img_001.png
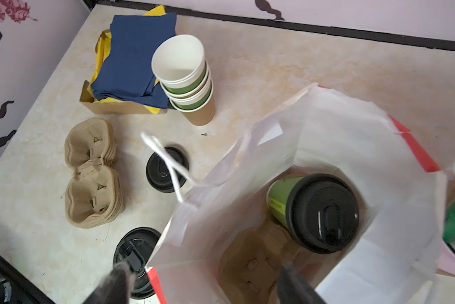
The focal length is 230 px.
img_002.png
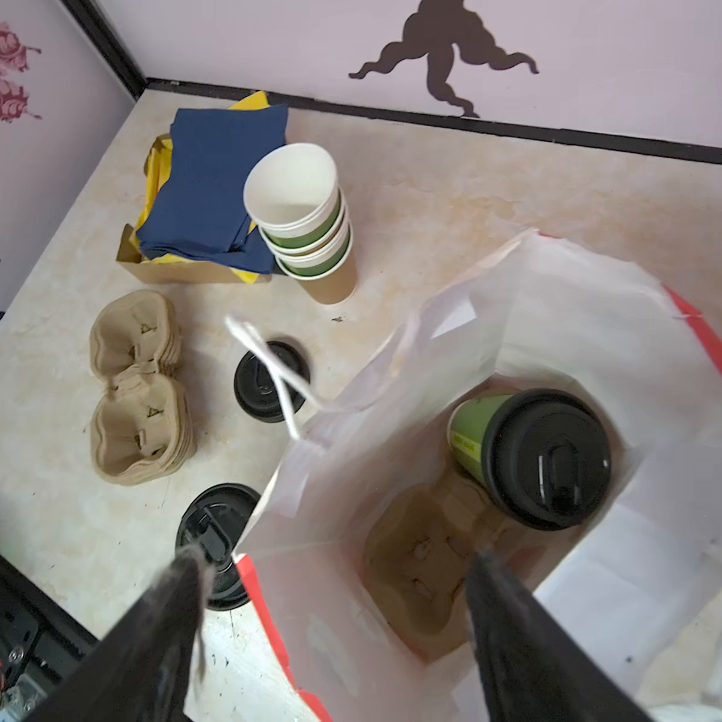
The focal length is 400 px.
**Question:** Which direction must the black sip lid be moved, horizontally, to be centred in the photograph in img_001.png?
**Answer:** left

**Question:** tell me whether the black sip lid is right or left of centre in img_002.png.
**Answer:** right

